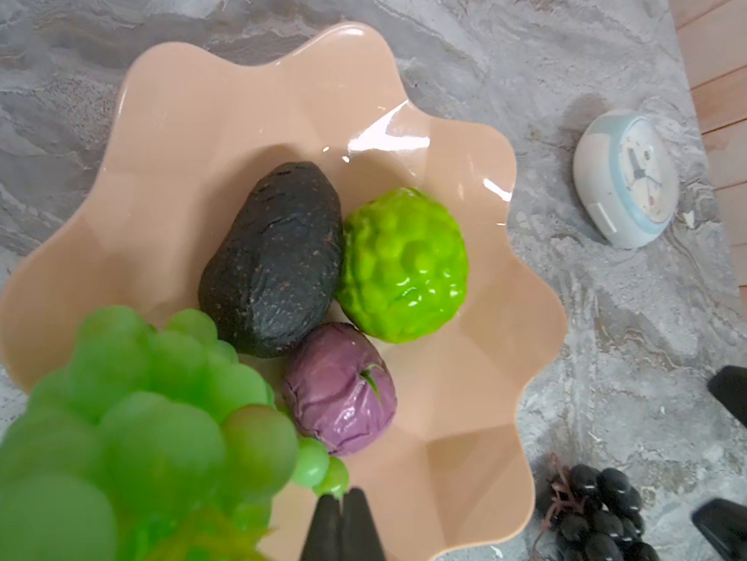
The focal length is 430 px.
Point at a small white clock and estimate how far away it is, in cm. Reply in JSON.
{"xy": [624, 164], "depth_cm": 34.3}
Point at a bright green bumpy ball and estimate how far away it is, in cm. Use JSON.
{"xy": [401, 290], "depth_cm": 19.1}
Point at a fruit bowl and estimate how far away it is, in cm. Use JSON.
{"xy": [213, 119], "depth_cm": 19.0}
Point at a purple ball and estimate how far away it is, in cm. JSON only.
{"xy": [337, 367], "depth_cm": 19.5}
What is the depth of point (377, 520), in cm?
21.4
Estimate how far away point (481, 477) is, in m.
0.226
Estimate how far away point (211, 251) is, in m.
0.208
